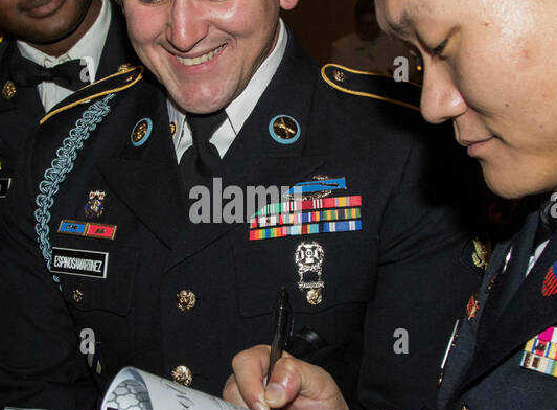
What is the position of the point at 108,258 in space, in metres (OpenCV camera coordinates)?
(-0.28, 0.09, 1.68)

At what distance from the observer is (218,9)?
5.31ft

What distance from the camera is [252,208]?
1.67 meters

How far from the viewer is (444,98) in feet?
3.98

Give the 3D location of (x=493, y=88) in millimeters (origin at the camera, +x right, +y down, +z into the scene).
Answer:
(237, -128, 1143)

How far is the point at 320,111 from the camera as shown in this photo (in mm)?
1764

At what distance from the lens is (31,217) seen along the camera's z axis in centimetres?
180

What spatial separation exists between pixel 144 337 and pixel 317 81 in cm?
54

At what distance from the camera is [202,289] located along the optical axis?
164 centimetres

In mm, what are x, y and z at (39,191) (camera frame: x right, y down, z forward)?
(-425, -23, 1807)

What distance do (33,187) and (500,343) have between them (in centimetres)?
94

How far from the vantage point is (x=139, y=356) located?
65.1 inches

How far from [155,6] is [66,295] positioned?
50 centimetres

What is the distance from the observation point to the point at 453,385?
4.42 ft

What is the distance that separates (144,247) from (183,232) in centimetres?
7

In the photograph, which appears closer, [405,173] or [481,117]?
[481,117]

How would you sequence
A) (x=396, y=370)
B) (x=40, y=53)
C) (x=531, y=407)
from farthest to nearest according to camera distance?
1. (x=40, y=53)
2. (x=396, y=370)
3. (x=531, y=407)

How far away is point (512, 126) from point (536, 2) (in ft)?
0.46

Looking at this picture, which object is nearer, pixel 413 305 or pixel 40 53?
pixel 413 305

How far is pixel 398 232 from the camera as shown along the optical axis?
5.46 feet

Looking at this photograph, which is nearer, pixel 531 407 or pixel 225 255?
pixel 531 407

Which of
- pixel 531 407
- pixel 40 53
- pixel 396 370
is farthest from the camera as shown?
pixel 40 53

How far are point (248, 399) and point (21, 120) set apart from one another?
5.44ft
